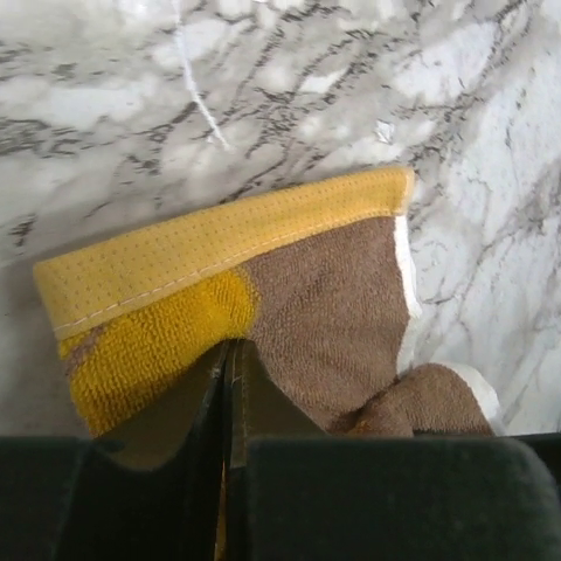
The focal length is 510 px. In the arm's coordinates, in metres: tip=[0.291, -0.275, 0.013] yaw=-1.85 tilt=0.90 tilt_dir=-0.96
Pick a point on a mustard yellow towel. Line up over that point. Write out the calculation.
Mustard yellow towel: pixel (279, 268)
Spot straight below the gripper: (216, 344)
Error right in the picture ~ 0.008 m
Error up in the picture ~ 0.025 m
Picture right, in the arm's axes = (cos(yaw), sin(yaw)) = (cos(-1.85), sin(-1.85)) = (-0.276, -0.961)
Picture up, in the arm's axes = (-sin(yaw), cos(yaw)) = (0.961, -0.276)
Move = error right * picture right + error up * picture up = 0.008 * (-0.276, -0.961) + 0.025 * (0.961, -0.276) = (0.022, -0.015) m
Target = tip + move = (0.291, -0.275) + (0.022, -0.015) = (0.313, -0.290) m
Distance to move = sqrt(0.022**2 + (-0.015)**2) = 0.027 m
Lined up before the move (within 0.02 m)? 0.027 >= 0.02, so no
